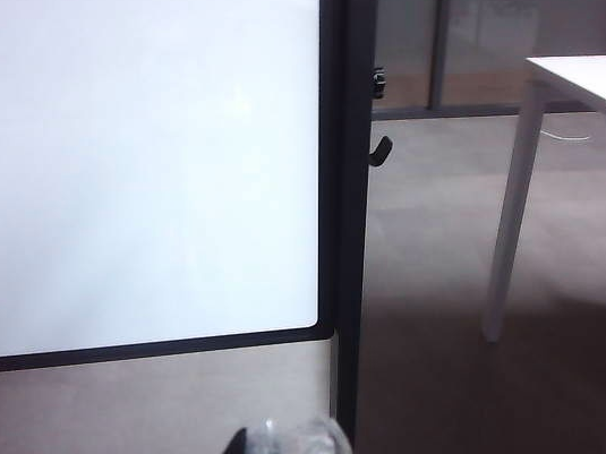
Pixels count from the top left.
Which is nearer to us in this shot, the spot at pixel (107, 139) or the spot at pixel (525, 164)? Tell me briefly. The spot at pixel (107, 139) is closer.
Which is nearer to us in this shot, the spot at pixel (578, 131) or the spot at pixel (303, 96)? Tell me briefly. The spot at pixel (303, 96) is closer.
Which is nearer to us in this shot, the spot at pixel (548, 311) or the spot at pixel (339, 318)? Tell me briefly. The spot at pixel (339, 318) is closer.
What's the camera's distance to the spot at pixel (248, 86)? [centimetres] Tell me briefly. About 37.7 cm.
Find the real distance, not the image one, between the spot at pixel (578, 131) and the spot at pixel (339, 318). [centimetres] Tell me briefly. About 300.7 cm, straight-line.
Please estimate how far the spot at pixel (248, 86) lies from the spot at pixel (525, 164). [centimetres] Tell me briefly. 99.9 cm or so.
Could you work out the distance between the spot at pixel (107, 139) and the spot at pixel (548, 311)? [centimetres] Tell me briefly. I get 151.9 cm.
